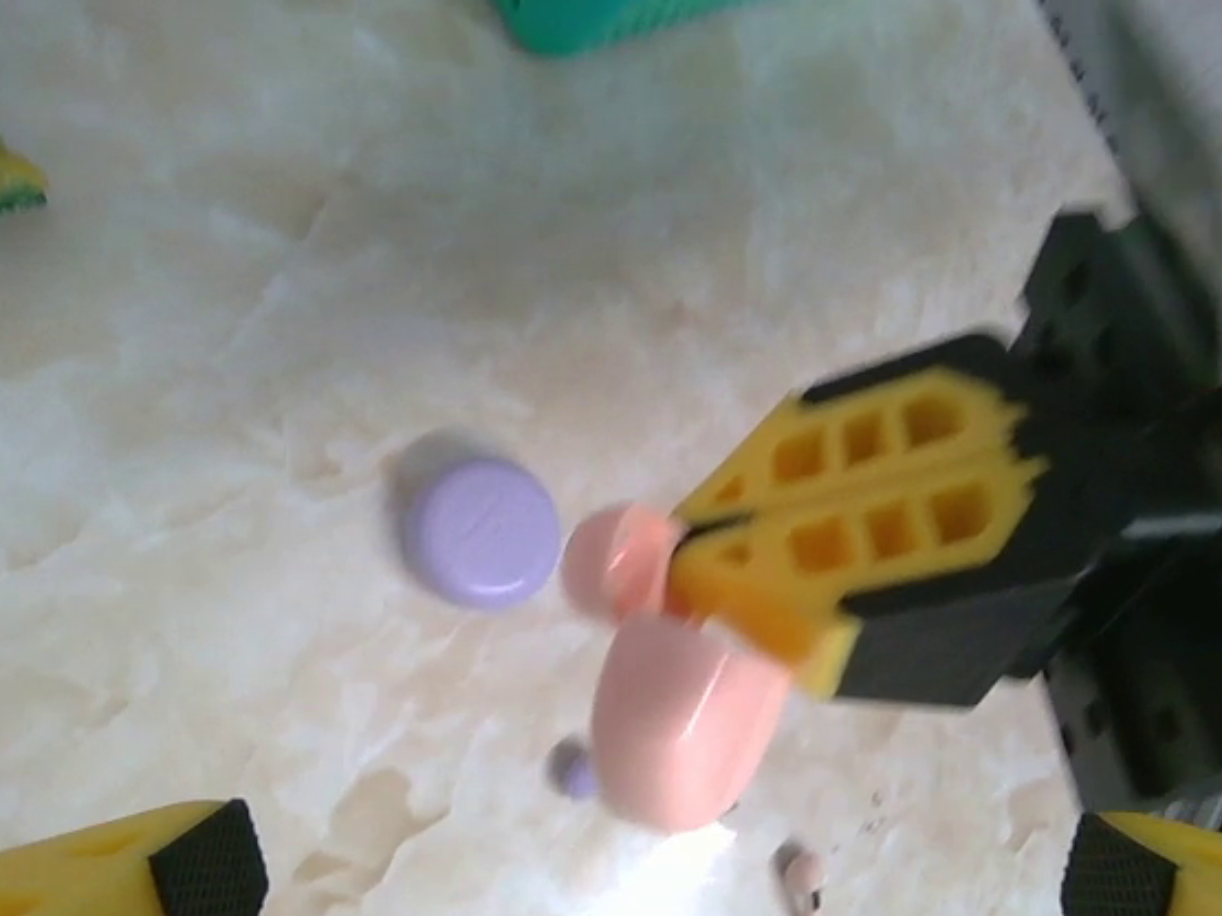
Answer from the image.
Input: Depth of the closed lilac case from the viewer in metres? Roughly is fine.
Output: 0.27
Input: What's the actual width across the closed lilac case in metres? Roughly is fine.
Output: 0.05
